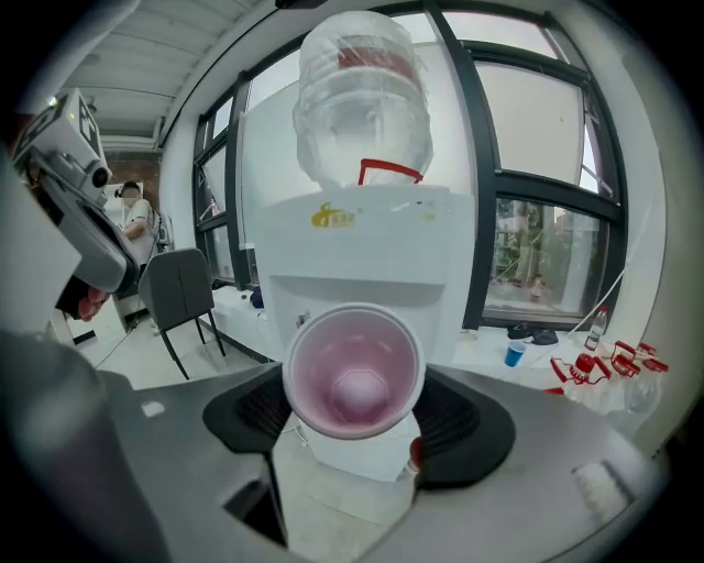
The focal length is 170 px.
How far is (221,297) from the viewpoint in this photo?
1176 millimetres

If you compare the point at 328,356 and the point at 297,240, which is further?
the point at 297,240

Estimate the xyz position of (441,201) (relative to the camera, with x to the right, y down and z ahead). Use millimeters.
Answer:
(84, -74, 136)

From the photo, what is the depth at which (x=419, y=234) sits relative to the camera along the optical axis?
15.0 cm

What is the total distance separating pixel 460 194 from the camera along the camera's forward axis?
0.428 ft

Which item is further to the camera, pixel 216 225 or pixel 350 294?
pixel 216 225

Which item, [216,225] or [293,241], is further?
[216,225]

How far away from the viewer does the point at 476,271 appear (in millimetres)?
610

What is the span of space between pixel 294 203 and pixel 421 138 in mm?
215

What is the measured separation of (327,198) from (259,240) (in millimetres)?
126

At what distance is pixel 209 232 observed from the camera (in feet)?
5.204

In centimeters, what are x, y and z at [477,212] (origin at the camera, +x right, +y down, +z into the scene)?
(51.3, -27.7, 55.5)

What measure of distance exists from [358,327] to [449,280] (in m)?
0.116

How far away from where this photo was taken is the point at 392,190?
0.148 m

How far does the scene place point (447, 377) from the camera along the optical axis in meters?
0.060

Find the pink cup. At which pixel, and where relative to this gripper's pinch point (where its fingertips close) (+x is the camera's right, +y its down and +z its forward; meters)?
(352,375), offset (0.007, 0.005, -0.012)

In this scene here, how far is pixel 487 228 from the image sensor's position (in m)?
0.549

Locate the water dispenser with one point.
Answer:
(363, 236)

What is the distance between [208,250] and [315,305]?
2248 millimetres
